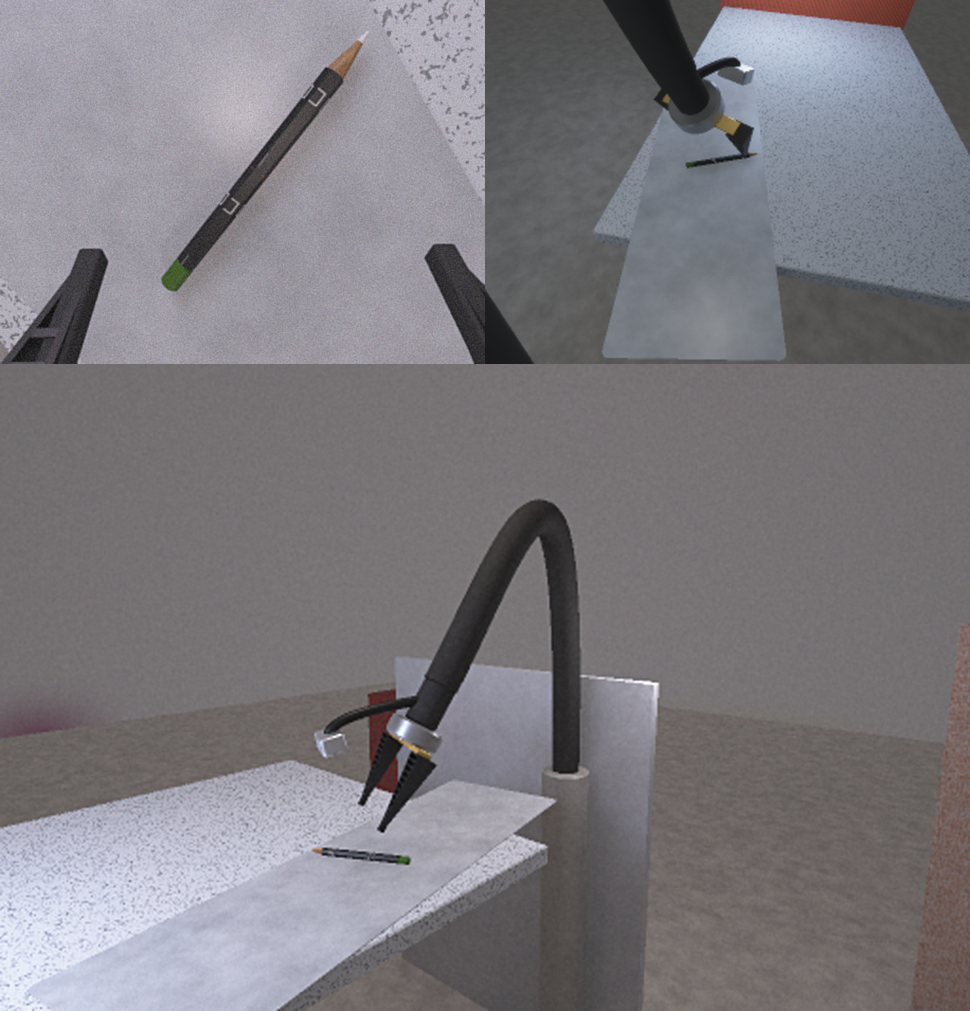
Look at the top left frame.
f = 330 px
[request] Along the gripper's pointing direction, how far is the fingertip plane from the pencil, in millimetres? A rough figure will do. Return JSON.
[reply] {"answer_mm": 49}
